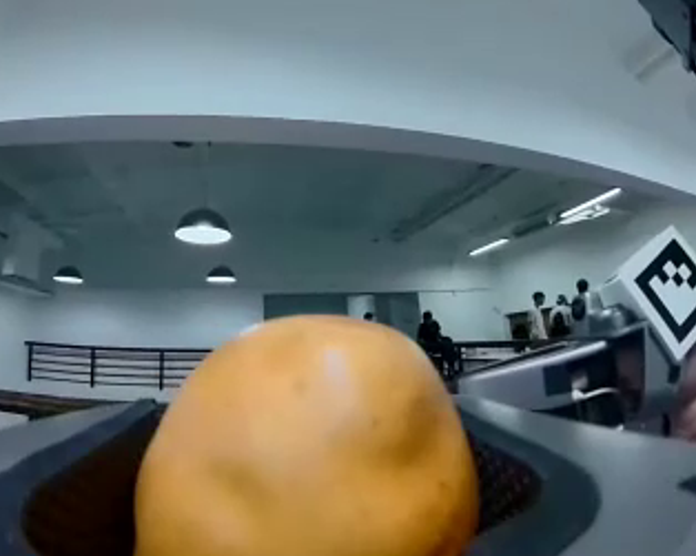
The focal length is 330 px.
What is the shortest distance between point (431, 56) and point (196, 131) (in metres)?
1.330

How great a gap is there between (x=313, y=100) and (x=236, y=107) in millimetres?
352

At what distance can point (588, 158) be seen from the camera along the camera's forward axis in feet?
6.190

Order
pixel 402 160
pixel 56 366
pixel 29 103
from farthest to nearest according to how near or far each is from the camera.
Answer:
pixel 56 366 → pixel 402 160 → pixel 29 103

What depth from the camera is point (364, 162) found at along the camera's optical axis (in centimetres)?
443.0

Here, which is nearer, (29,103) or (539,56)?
(29,103)

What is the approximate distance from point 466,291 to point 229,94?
24.719 feet

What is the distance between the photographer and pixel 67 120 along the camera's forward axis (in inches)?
39.88

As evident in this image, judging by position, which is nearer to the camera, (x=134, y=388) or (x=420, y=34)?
(x=420, y=34)

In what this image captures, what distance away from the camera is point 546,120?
181.3cm

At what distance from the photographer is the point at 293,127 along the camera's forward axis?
1.359 metres

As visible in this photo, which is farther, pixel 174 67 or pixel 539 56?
pixel 539 56

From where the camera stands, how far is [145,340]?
19.182ft

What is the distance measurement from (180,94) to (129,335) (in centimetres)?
616.0

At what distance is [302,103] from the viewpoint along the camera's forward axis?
1340 mm

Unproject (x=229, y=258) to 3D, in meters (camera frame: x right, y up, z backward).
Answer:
(-2.355, 0.374, -6.347)

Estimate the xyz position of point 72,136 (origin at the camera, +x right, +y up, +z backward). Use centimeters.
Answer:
(-124.7, 63.7, -110.9)

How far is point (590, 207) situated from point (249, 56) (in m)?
5.499

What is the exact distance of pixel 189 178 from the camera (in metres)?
4.013

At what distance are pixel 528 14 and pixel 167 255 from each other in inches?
256.09

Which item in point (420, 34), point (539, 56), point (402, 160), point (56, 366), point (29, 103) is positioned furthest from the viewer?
point (56, 366)

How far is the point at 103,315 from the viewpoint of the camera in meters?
5.582

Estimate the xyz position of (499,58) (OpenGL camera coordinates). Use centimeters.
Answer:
(99.8, 131.7, -178.2)
